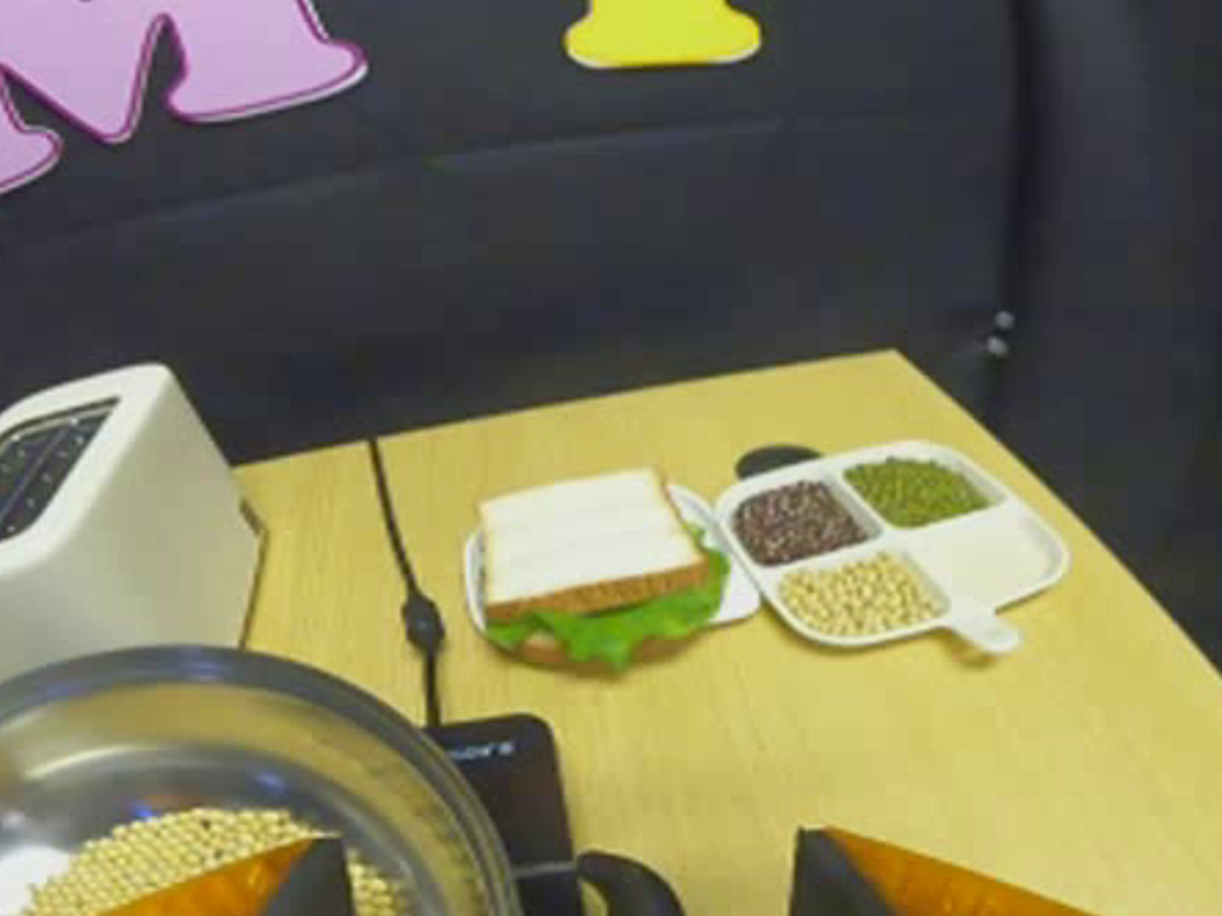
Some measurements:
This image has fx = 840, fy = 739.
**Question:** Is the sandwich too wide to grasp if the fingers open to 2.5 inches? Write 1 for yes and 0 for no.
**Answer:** 1

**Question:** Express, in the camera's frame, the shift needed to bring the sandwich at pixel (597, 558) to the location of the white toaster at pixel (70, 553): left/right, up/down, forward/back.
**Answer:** 8.2 inches left; 0.1 inches up; 3.1 inches back.

